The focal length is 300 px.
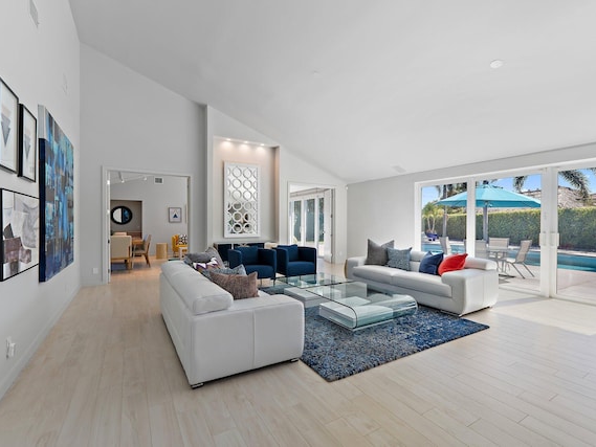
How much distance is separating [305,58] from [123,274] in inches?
227

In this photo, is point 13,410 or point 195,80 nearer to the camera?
point 13,410

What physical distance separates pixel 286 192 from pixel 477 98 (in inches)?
176

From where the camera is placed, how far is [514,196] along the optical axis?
5143 millimetres

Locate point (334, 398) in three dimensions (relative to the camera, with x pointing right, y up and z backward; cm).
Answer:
(25, -118, -203)

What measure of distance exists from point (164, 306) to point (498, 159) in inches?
220

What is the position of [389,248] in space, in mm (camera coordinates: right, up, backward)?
(1602, -442, -5315)

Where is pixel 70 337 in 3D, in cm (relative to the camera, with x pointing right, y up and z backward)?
(-232, -116, -308)

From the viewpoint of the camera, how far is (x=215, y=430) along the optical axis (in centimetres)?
171

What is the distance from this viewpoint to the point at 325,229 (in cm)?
886

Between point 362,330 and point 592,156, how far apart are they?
4023mm

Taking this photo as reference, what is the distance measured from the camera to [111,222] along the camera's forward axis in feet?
33.9

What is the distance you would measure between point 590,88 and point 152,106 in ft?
22.1

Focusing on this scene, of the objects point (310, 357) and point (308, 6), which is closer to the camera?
point (310, 357)

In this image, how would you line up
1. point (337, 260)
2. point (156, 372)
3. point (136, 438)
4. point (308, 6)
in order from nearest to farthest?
1. point (136, 438)
2. point (156, 372)
3. point (308, 6)
4. point (337, 260)

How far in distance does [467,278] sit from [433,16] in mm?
2909

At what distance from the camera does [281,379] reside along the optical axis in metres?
2.28

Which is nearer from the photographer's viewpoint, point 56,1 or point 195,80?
point 56,1

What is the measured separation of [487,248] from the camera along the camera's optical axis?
5.47 meters

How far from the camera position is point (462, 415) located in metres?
1.87

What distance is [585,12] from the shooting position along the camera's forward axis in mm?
2543

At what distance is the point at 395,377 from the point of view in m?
2.32

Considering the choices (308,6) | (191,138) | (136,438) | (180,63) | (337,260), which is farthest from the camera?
(337,260)
